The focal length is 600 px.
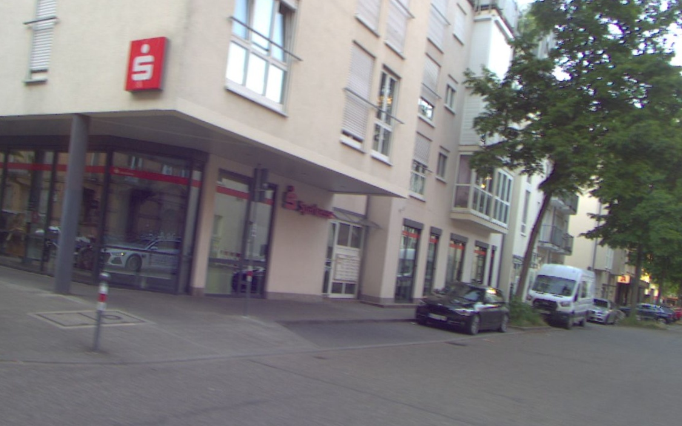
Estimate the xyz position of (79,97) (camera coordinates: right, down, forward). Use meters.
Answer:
(-4.69, -2.01, 10.53)

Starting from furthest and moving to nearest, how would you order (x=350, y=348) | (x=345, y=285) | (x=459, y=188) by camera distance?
1. (x=459, y=188)
2. (x=345, y=285)
3. (x=350, y=348)

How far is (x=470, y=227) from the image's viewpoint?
28305 mm

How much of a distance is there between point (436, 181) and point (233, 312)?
1394cm

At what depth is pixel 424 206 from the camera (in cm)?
2334

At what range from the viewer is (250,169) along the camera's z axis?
14802mm

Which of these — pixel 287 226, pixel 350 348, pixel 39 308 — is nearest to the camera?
pixel 39 308

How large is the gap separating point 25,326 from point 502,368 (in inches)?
311

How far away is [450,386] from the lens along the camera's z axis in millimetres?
8192

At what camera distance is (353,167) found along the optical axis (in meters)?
14.4

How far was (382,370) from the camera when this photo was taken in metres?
8.77

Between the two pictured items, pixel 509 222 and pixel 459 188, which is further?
pixel 509 222

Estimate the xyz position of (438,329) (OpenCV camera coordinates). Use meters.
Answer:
(2.72, 3.15, 16.91)

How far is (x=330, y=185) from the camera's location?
56.2 ft

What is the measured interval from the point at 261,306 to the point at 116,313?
471 cm

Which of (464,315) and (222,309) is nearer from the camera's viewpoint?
(222,309)

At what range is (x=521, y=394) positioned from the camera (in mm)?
8312

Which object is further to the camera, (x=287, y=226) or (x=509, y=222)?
(x=509, y=222)

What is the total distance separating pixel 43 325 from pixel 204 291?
5843 millimetres

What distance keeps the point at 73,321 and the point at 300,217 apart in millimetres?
9071

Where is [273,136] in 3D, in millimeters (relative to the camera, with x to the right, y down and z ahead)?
(-1318, -1406, 11555)

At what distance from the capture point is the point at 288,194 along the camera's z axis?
1607cm

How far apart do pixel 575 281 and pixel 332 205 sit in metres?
14.1
